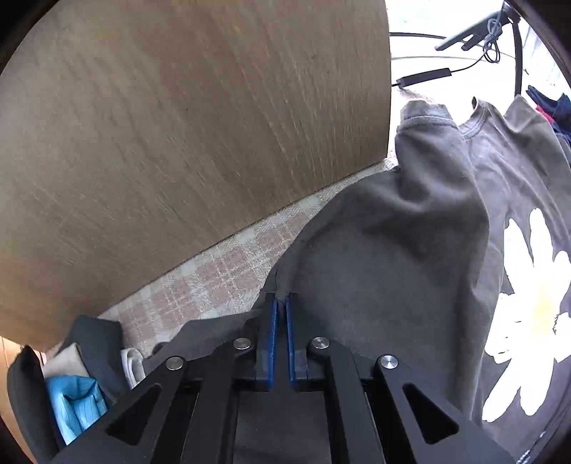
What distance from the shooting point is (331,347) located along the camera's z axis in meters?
0.07

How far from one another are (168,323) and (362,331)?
0.462 ft

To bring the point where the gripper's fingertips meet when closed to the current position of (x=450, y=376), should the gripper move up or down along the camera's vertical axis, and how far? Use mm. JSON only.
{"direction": "down", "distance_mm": 47}

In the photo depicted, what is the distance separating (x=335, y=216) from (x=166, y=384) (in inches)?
4.91

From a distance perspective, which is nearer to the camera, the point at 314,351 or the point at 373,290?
the point at 314,351

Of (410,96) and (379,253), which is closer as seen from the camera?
(379,253)

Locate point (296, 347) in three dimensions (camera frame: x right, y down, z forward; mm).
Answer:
(4, 39, 74)

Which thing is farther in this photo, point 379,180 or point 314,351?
point 379,180

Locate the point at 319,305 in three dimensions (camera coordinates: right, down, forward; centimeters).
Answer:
(1.9, 3.5, 11.5)

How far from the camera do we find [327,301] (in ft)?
0.38

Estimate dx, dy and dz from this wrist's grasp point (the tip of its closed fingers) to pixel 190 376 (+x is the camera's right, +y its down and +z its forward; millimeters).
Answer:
(-31, 10, -73)

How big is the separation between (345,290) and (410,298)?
4.1cm

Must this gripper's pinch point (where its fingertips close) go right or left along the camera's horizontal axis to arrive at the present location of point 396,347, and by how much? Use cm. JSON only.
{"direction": "right", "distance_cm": 6.4}

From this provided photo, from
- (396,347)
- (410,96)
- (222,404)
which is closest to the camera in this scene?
(222,404)

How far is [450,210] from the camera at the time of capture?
114 mm

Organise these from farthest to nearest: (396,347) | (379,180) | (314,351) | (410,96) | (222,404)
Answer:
(410,96) > (379,180) > (396,347) > (314,351) > (222,404)

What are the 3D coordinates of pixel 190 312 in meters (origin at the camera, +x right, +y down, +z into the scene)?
(-0.070, 0.054, 0.148)

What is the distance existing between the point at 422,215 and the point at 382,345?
3.30 inches

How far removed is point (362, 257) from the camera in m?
0.12

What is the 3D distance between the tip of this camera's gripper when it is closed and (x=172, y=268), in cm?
10.0

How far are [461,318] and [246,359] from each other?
12.4 cm

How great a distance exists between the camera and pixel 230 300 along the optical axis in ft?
0.47

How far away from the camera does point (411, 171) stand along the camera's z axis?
0.13 meters

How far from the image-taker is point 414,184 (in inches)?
4.91

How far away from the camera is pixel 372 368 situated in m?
0.06

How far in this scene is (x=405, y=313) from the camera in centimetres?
10.8
